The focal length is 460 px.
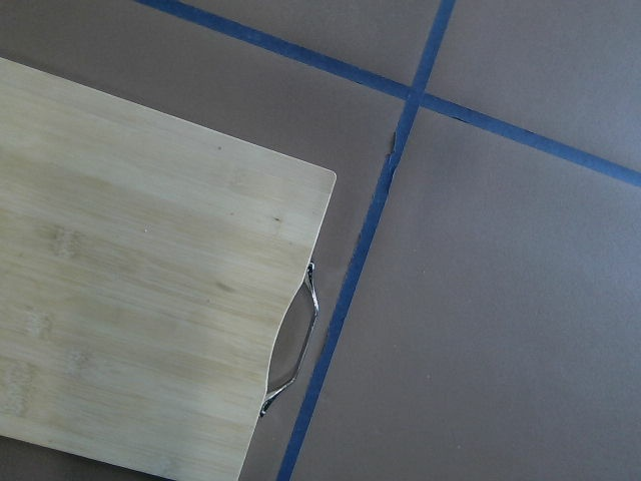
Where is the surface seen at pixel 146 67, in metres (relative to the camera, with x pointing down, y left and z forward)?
(-0.117, 0.120, 0.317)

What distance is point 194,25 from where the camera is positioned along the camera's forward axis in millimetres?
319

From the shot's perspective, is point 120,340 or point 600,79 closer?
point 120,340

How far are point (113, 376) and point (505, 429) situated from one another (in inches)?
11.58

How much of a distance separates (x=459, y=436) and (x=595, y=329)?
5.33 inches

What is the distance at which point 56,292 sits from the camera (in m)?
0.310

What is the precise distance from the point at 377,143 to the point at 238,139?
99 millimetres

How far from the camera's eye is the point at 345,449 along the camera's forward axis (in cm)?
35.0

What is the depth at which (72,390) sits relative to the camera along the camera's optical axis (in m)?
0.317

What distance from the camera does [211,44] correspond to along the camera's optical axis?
0.320m

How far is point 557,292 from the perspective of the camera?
14.02 inches

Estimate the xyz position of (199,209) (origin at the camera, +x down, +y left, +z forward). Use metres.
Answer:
(-0.020, 0.083, 0.315)

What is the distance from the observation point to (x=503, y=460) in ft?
1.188

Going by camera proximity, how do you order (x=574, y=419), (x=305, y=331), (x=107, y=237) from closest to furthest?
(x=107, y=237), (x=305, y=331), (x=574, y=419)

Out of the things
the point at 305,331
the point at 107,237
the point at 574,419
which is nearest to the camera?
the point at 107,237

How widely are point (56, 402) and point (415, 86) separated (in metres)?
0.334

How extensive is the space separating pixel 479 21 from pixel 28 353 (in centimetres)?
39.2

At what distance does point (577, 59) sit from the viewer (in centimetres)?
34.4

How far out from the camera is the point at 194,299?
319 millimetres

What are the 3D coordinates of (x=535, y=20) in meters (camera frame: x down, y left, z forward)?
(-0.160, -0.157, 0.339)

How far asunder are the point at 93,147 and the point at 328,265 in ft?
0.582

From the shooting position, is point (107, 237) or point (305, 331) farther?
point (305, 331)

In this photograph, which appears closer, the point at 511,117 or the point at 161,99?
the point at 161,99
